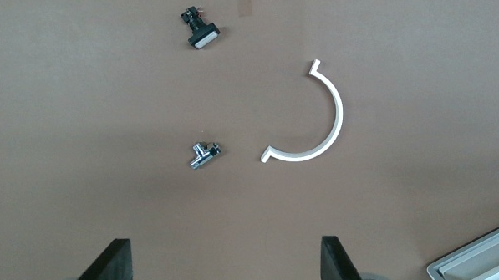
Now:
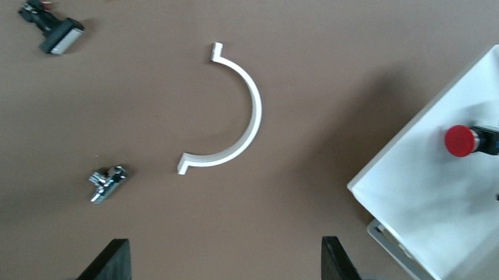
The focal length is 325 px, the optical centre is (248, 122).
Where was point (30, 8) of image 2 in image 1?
[189, 13]
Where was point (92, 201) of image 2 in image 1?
[190, 165]
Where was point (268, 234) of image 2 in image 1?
hidden
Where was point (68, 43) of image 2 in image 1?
[206, 41]
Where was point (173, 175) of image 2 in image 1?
[256, 162]
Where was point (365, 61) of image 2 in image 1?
[449, 100]
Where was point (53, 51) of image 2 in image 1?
[196, 45]
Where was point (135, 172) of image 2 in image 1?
[227, 152]
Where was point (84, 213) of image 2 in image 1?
[182, 174]
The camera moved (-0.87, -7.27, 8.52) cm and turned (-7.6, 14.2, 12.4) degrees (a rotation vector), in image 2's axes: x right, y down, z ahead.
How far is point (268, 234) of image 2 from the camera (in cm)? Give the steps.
In image 1: hidden, so can't triangulate
Depth ≈ 54.4 cm
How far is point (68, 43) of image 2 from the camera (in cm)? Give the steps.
In image 1: (206, 41)
Lens distortion: small
Corrected for the turn = (206, 41) rotated by (7.6, -14.2, -12.4) degrees = (92, 7)
Parallax in y = 7 − 43 = -36 px
Pixels from centre = 7 − 122 = -115 px
Depth = (focal length × move down − pixels from centre × move ahead) ÷ parallax = (325 × (-7.27) − (-115) × 8.52) ÷ (-36) = (-2362.75 − (-979.8)) ÷ (-36) = -1382.95 ÷ (-36) = 38.4 cm
